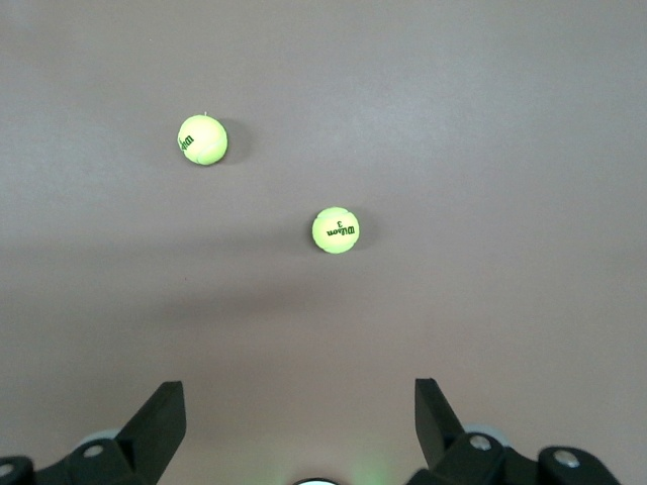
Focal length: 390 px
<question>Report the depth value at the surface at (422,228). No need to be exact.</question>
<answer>0.61 m</answer>
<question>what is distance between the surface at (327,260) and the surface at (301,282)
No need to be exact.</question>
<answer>0.05 m</answer>
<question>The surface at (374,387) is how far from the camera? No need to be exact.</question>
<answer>0.66 m</answer>
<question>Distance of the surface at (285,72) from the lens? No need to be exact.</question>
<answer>0.57 m</answer>
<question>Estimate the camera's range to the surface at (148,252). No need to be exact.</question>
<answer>0.62 m</answer>
